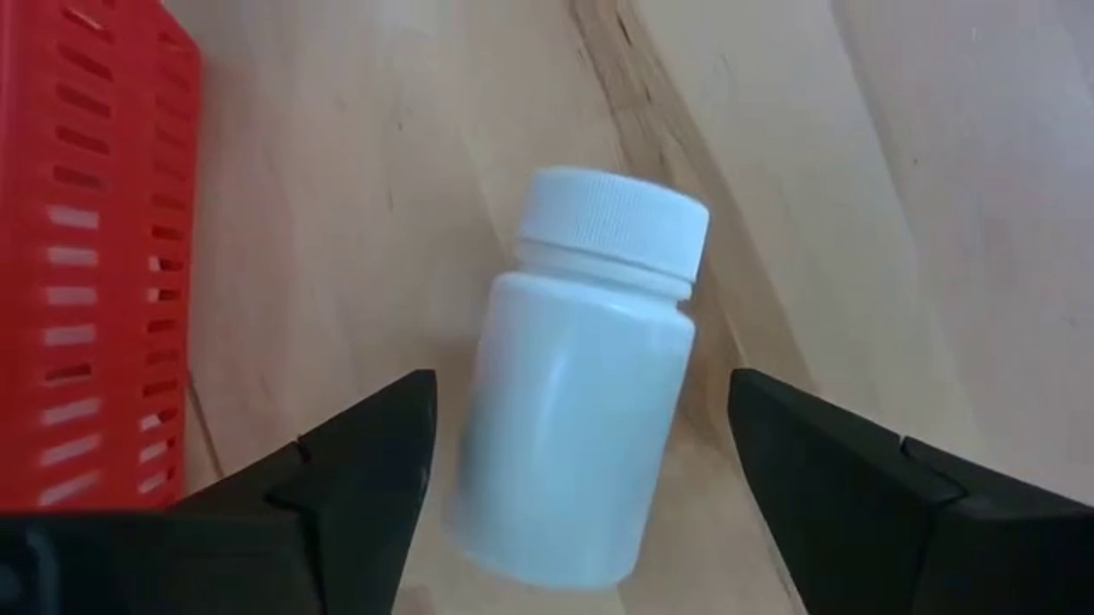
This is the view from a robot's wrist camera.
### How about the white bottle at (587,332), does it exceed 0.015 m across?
Yes

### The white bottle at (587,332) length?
I'd put the white bottle at (587,332) at 0.069 m.

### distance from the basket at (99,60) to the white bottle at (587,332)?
The distance is about 0.103 m.

